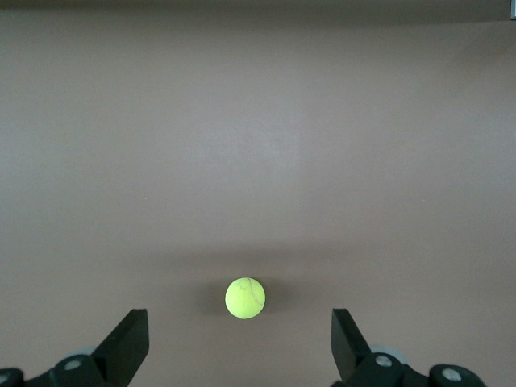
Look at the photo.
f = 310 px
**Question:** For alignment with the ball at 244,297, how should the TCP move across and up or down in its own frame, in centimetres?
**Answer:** Left: 2 centimetres, down: 13 centimetres.

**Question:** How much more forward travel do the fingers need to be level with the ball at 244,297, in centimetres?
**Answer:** 32 centimetres.

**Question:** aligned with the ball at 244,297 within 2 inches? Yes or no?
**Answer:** no

